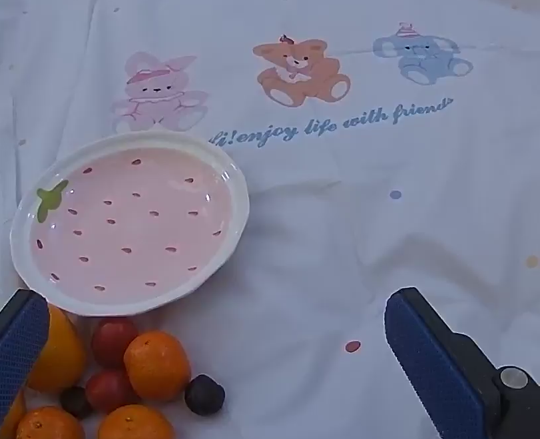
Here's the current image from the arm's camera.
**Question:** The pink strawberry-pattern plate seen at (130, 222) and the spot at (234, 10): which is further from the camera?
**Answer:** the spot at (234, 10)

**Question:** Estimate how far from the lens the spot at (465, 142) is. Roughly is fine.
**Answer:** 0.36 m

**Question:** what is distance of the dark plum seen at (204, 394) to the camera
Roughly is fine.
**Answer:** 0.22 m

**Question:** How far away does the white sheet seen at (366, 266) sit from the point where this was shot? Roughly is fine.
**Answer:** 0.29 m

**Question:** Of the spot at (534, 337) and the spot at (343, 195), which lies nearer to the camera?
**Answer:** the spot at (534, 337)

